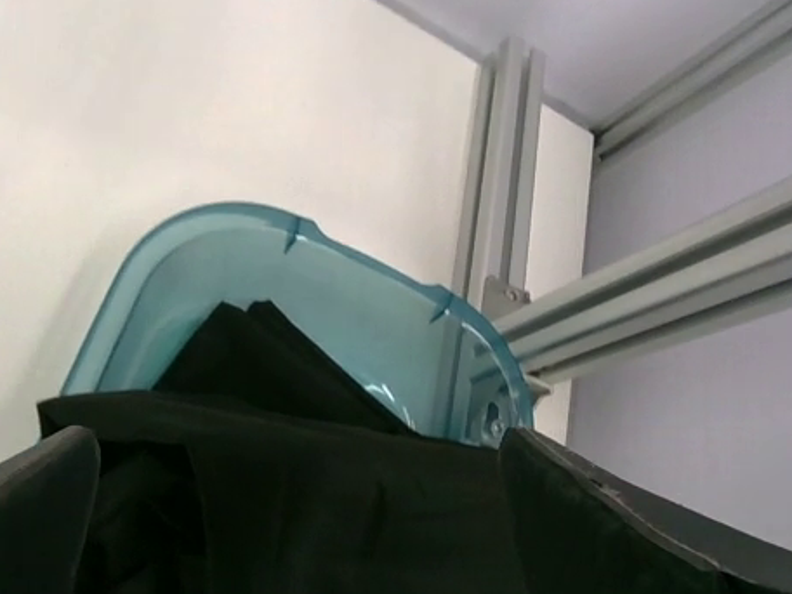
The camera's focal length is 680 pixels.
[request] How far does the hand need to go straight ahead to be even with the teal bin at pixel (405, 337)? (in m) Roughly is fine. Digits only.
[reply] 0.20
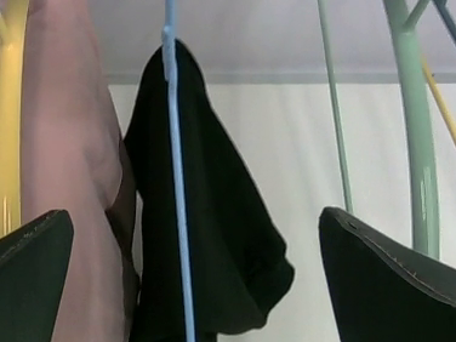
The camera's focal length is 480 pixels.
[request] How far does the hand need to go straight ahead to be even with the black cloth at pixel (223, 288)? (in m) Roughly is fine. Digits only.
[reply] 0.08
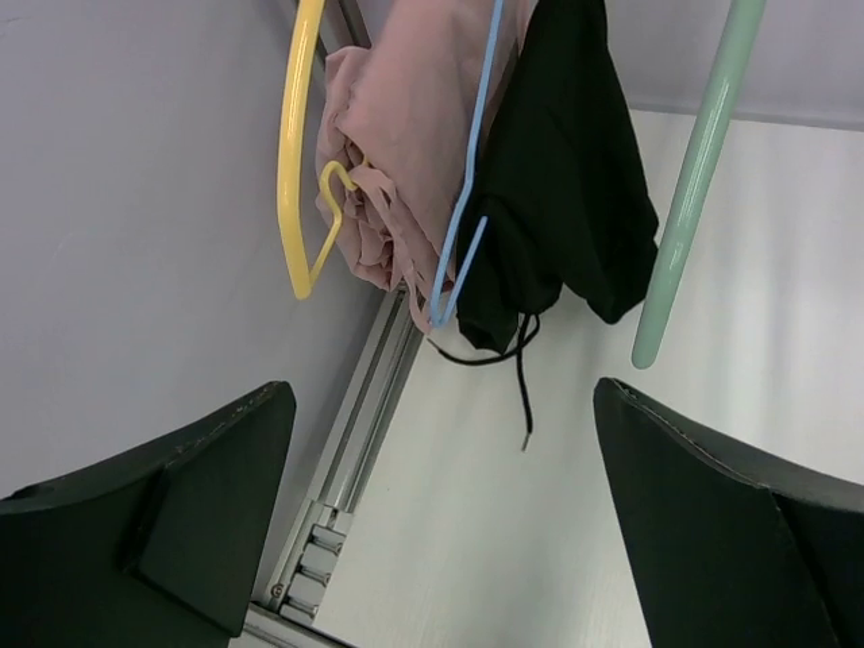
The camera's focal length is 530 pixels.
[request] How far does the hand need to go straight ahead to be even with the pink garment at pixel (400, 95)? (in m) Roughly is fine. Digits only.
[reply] 0.23
